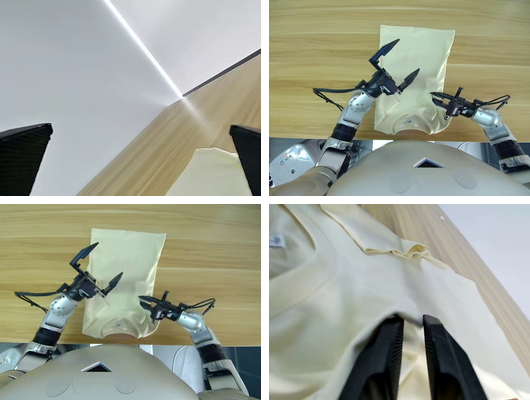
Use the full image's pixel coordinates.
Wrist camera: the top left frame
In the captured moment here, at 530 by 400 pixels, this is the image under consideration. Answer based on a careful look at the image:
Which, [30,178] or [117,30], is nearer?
[30,178]

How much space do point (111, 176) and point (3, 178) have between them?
0.574 m

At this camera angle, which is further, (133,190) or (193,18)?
(193,18)

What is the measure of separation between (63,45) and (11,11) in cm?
20.4

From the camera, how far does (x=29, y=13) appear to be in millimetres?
743

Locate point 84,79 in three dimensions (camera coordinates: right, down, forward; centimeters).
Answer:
(-18.5, -7.4, 75.3)

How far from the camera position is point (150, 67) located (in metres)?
0.930

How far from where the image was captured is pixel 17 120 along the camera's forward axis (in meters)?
0.601

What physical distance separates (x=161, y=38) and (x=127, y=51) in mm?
174

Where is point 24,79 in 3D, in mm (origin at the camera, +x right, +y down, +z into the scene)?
(-358, -63, 649)

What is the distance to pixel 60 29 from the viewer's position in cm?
78.0

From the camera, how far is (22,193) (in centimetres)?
7.4

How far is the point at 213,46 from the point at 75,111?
1.954ft

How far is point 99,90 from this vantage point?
767 millimetres

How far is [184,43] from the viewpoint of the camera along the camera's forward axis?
2.693ft

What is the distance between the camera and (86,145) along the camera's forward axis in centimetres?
67.2

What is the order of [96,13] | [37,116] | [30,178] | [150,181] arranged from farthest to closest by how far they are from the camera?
[96,13]
[37,116]
[150,181]
[30,178]
